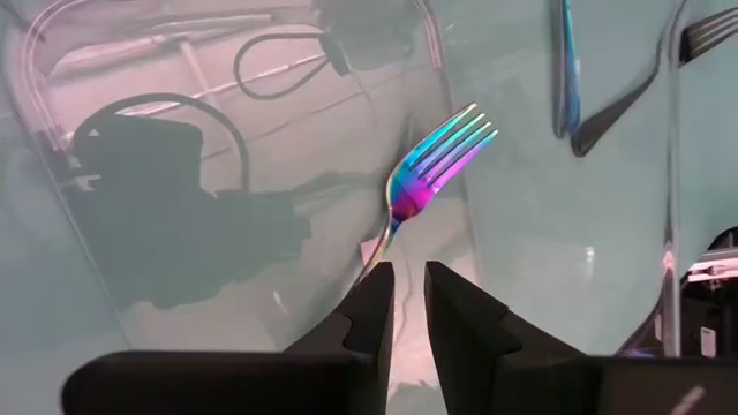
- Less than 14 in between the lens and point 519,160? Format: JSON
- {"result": true}
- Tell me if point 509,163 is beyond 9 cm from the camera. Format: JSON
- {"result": true}
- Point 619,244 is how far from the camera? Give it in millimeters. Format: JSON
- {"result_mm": 276}
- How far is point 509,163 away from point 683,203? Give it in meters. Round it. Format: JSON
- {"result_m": 0.23}
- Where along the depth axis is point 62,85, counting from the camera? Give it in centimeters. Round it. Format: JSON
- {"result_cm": 11}
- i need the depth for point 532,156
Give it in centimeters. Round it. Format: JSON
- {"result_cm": 21}
